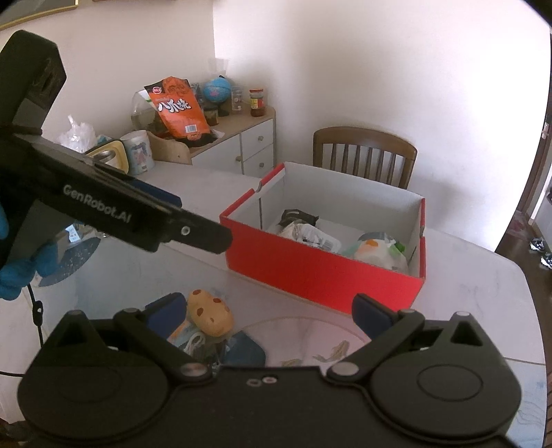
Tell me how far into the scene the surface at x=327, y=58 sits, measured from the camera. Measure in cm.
roughly 89.0 cm
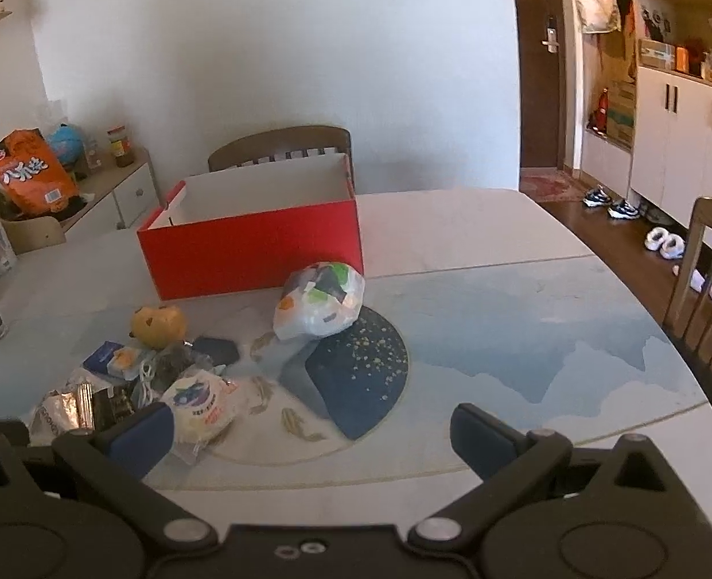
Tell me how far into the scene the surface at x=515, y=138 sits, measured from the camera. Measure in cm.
roughly 136.4 cm
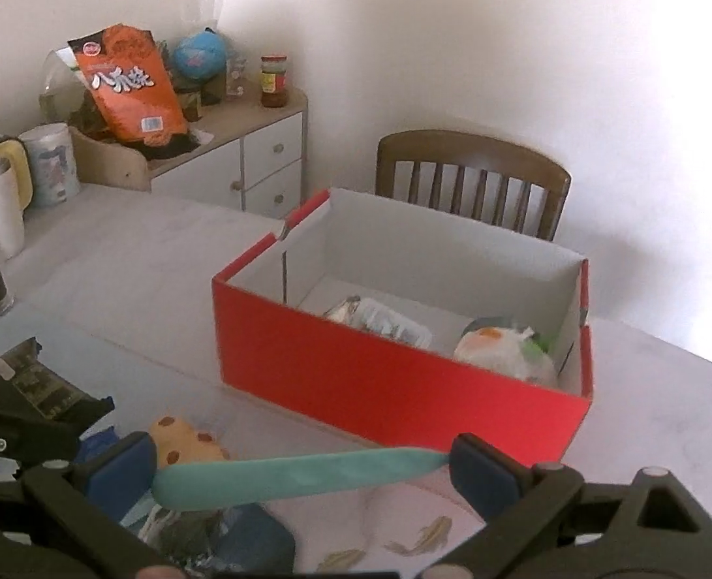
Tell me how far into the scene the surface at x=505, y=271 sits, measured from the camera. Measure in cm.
roughly 47.2 cm
